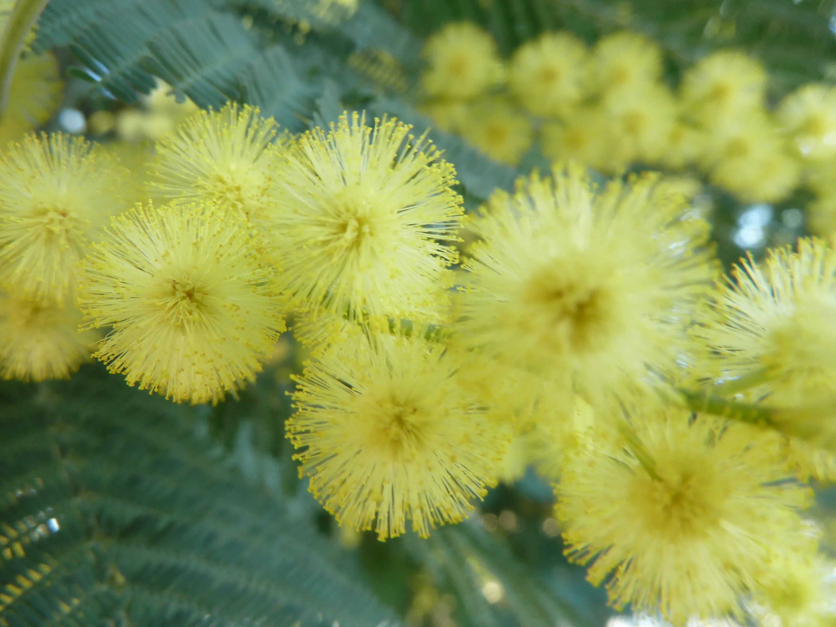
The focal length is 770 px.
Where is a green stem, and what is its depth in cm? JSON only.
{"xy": [728, 407], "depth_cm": 4.7}
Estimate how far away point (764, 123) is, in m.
0.097
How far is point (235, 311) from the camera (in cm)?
4.9
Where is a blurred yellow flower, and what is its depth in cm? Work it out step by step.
Position in the image: (723, 86)
Opposite edges: (682, 99), (766, 73)
Apparent size = √((766 − 682)² + (99 − 73)²) = 88 px
Actual size ≈ 1.1 cm
Depth = focal length × actual size / apparent size = 770 × 1.1 / 88 = 9.6 cm
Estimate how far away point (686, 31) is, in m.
0.095
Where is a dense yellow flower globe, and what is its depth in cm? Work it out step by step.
Position in the image: (585, 282)
Opposite edges: (457, 294), (713, 272)
Apparent size = √((713 − 457)² + (294 − 272)²) = 257 px
Actual size ≈ 1.5 cm
Depth = focal length × actual size / apparent size = 770 × 1.5 / 257 = 4.5 cm
